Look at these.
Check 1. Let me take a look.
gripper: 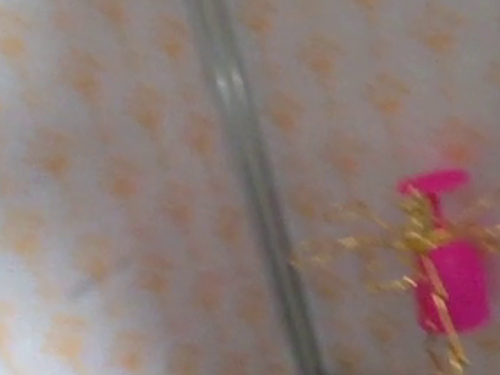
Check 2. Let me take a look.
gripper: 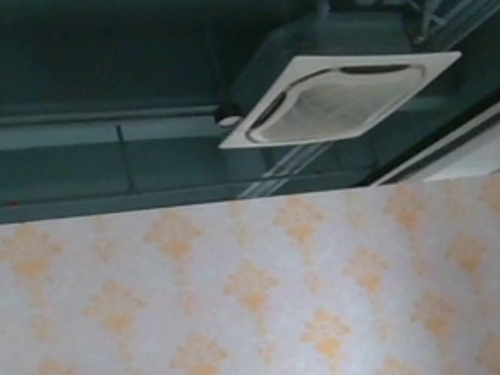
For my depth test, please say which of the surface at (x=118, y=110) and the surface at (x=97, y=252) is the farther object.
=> surface at (x=118, y=110)
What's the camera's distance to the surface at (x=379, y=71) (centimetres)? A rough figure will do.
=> 342
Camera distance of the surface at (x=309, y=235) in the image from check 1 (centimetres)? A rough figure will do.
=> 95
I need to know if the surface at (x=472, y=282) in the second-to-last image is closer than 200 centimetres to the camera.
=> yes
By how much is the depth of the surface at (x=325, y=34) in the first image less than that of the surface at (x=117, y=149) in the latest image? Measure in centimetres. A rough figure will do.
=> 295
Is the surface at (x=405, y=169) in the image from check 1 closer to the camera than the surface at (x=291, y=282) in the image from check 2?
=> no
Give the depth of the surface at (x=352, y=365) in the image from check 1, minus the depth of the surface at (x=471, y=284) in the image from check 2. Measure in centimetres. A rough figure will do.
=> 18
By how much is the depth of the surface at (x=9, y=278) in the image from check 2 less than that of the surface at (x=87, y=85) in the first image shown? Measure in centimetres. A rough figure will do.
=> 16
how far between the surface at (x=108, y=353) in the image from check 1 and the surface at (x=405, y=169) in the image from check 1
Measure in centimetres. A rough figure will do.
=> 40
